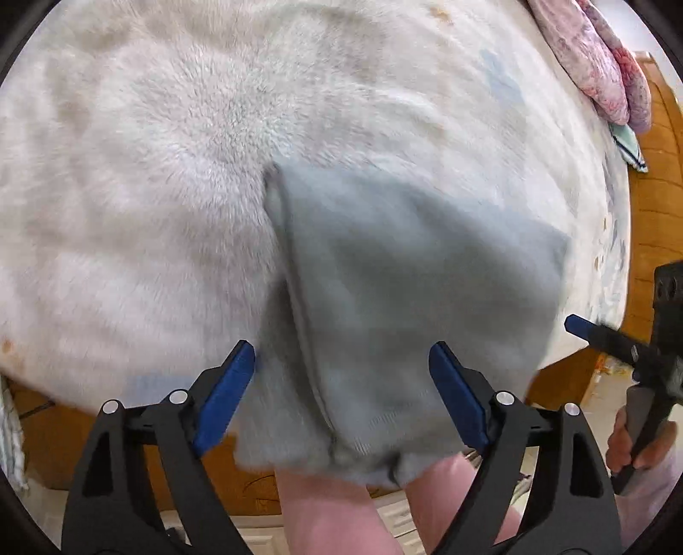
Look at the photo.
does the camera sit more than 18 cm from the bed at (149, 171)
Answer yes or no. No
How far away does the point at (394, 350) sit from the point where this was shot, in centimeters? ~14.2 cm
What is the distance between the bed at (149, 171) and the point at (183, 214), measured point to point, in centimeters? ~3.4 cm
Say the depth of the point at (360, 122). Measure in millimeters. ~144 mm
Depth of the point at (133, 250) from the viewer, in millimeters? ~108 mm
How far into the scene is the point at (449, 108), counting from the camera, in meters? ~0.161 m
